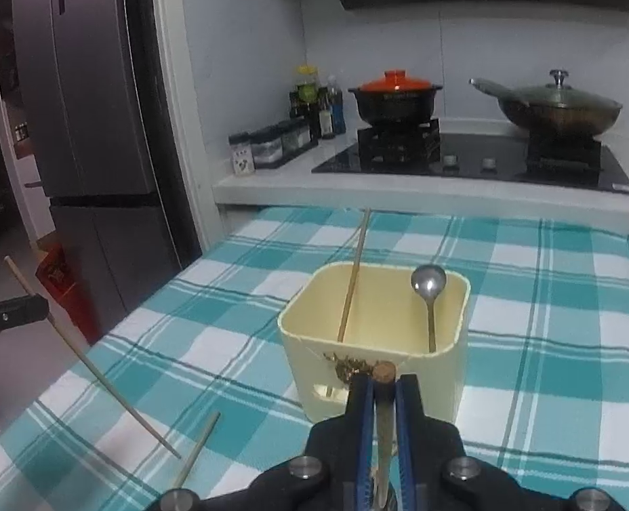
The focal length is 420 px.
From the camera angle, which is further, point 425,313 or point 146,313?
point 146,313

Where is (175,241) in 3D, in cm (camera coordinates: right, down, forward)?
(-38.9, -4.0, 111.4)

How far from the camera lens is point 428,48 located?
3.834 ft

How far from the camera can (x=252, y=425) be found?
16.73 inches

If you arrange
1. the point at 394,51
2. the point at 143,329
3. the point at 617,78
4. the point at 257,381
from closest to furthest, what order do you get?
the point at 257,381, the point at 143,329, the point at 617,78, the point at 394,51

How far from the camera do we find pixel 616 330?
1.406 ft

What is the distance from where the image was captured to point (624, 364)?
1.235 ft

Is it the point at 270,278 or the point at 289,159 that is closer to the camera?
the point at 270,278

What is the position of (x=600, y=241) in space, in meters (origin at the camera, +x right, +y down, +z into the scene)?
(0.507, -0.031, 0.619)

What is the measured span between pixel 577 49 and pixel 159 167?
1222 millimetres

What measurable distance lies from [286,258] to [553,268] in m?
0.458

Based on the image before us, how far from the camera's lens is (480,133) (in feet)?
3.821

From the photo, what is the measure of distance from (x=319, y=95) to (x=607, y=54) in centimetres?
92.1

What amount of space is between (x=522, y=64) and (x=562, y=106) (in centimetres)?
43.0

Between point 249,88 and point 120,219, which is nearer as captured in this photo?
point 249,88

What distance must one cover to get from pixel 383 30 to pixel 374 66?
0.132m

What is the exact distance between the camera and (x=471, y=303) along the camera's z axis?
54.2cm

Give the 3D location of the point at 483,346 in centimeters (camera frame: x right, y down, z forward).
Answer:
(20.2, 11.0, 46.4)

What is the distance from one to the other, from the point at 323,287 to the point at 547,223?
1.649 feet

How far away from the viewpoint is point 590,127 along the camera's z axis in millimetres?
746

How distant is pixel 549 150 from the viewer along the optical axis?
858mm

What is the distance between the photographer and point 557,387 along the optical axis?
381 mm

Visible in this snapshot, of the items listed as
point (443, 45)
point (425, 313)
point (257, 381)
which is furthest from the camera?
point (443, 45)
